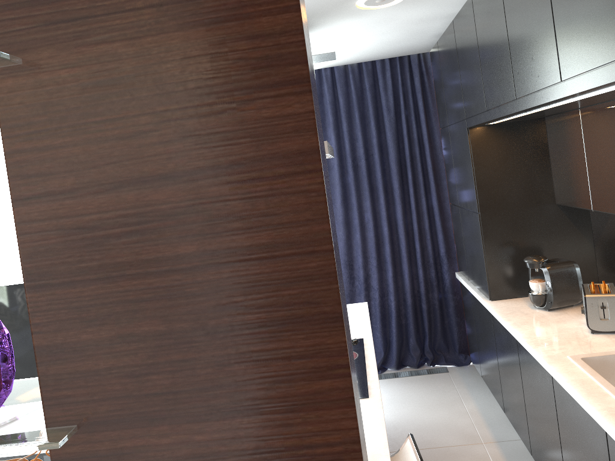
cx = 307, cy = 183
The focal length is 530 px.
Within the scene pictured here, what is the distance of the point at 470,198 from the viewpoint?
3505 millimetres

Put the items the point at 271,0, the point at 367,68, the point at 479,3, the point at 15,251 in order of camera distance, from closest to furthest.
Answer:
the point at 271,0
the point at 479,3
the point at 367,68
the point at 15,251

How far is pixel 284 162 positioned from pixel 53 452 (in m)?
0.33

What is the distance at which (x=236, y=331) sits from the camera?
45cm

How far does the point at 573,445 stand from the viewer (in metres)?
2.21

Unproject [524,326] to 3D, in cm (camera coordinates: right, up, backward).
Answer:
(115, -76, -282)

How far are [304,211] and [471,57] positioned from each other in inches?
110

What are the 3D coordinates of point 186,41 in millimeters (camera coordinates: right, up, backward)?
(-102, 120, -448)

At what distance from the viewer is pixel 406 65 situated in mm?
4314

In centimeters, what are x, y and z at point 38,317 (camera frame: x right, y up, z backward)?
(-24, -12, -47)

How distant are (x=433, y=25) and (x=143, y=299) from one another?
3.30m

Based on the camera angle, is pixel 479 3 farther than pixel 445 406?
No

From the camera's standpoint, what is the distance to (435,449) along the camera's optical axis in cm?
314

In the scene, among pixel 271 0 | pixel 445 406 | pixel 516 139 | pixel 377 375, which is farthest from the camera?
pixel 445 406

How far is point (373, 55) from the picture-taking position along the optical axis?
13.5 ft

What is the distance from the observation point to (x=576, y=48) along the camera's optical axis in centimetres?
170

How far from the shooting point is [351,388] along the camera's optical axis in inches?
17.6

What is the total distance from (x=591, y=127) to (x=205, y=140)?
2732 millimetres

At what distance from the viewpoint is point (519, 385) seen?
2.94 meters

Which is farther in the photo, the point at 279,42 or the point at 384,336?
the point at 384,336

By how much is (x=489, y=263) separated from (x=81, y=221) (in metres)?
3.22

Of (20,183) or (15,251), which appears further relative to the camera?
(15,251)

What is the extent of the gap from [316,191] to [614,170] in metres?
2.54
